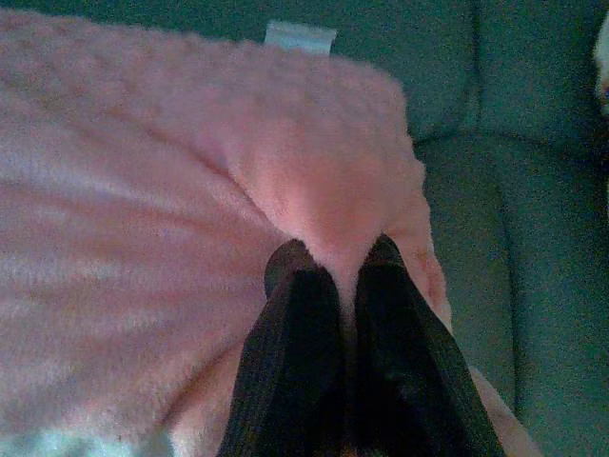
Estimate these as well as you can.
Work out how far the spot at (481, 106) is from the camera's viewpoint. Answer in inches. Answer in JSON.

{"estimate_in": 10}

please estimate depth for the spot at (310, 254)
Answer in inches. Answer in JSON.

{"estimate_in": 3}

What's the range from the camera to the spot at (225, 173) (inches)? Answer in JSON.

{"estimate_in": 4}

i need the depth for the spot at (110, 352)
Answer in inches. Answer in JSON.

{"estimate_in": 3}

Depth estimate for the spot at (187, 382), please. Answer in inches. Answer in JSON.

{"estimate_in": 3}

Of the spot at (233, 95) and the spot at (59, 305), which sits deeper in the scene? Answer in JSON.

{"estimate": "spot at (233, 95)"}

